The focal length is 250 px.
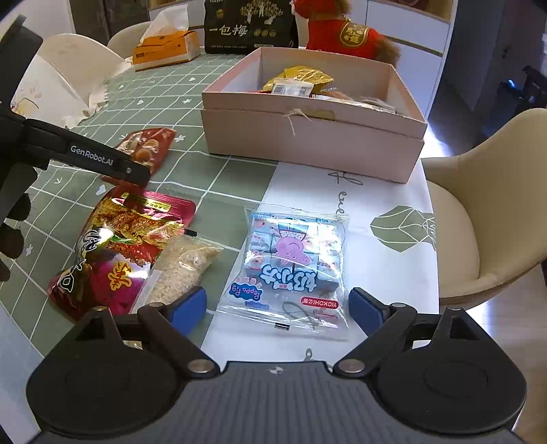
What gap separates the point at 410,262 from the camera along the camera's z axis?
0.162 meters

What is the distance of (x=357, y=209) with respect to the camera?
0.660 ft

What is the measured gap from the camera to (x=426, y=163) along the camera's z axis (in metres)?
0.701

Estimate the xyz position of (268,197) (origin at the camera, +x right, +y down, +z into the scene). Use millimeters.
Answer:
(-7, -28, 210)

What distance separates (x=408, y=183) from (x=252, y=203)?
0.147 metres

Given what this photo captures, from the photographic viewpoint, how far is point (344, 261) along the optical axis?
17.1cm

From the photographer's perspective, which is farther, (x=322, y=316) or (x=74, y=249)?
(x=74, y=249)

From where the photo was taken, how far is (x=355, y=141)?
199mm

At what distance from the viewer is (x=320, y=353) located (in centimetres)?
13.6

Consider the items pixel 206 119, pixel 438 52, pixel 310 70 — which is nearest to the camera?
pixel 206 119

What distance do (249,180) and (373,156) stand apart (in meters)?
0.112

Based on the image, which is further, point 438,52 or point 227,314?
point 438,52

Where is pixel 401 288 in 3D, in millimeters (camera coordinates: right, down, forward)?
(84, 39, 153)

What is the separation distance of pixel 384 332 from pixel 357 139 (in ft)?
0.565

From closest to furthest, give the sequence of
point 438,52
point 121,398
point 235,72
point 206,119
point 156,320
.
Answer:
1. point 121,398
2. point 156,320
3. point 206,119
4. point 235,72
5. point 438,52

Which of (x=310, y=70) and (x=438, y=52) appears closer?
(x=310, y=70)

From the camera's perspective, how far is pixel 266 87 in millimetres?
272

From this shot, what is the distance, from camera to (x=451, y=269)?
53.6 centimetres

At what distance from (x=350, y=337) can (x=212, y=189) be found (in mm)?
161

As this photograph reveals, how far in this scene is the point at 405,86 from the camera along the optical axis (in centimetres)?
22.3

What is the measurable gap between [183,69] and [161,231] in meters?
0.440

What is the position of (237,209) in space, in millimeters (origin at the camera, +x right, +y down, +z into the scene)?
(-31, -17, 201)

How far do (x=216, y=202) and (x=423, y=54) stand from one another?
132.5 cm
